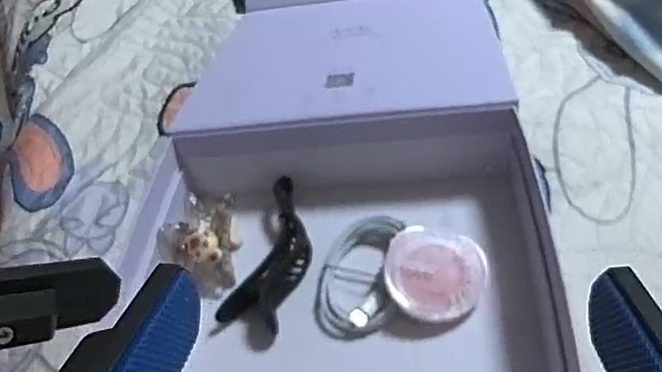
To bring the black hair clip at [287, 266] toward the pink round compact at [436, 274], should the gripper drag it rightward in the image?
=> yes
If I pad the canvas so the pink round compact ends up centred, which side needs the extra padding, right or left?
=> right
